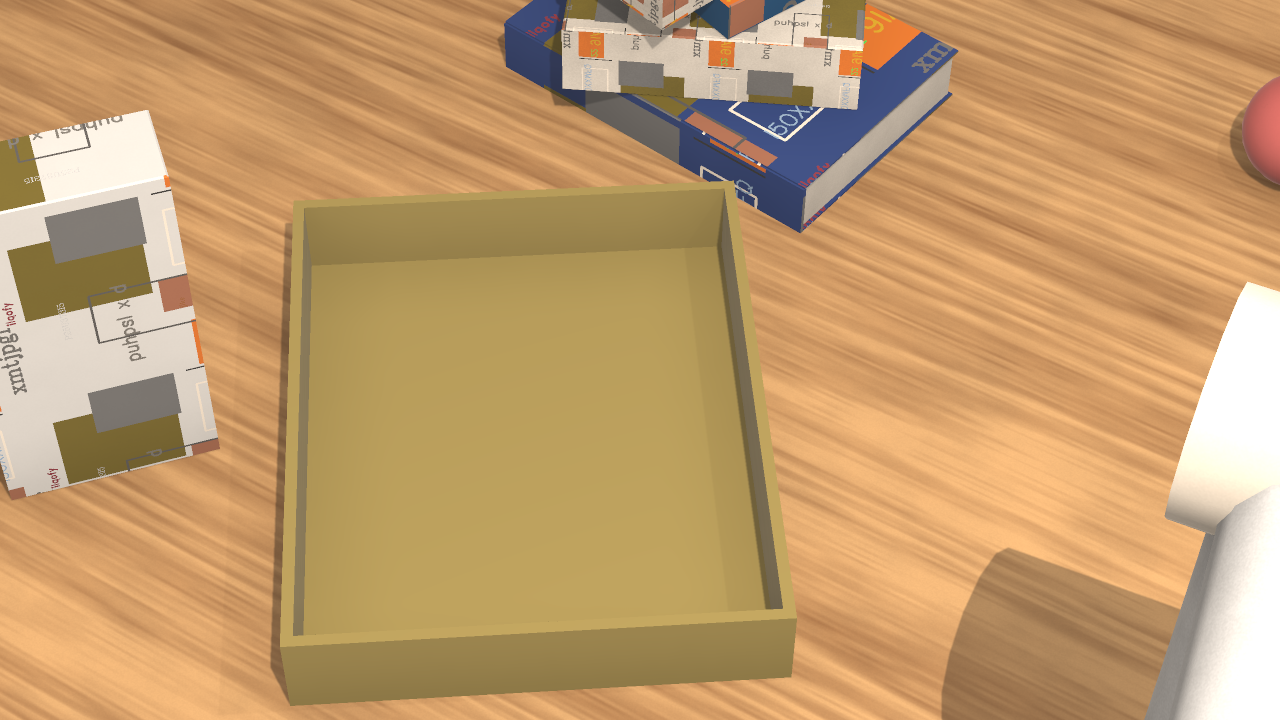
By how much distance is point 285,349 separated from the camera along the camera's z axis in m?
1.107

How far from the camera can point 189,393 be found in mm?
1034

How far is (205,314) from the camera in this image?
1121 millimetres

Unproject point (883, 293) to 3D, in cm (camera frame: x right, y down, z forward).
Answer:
(11.4, -3.1, 113.3)

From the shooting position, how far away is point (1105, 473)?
106.2 centimetres

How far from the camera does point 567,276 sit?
113.5cm

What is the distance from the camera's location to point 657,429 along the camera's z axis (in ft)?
3.519

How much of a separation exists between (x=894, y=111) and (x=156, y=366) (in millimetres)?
389

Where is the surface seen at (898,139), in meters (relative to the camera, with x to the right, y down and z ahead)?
(0.129, -0.110, 1.203)

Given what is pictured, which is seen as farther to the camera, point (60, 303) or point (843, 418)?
point (843, 418)

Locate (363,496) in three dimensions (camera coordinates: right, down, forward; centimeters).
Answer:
(-12.0, 5.9, 104.6)

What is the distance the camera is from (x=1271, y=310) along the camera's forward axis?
63.3 centimetres

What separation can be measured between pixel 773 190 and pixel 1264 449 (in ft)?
1.812

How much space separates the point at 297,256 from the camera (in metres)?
1.089

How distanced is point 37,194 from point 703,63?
0.356 m

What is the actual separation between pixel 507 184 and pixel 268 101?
13.6 cm

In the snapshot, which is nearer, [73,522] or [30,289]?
[30,289]

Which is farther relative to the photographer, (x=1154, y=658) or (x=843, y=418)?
(x=843, y=418)

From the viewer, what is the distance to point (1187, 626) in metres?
0.667

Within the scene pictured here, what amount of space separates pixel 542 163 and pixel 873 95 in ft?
0.544

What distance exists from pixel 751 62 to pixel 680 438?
0.661 ft
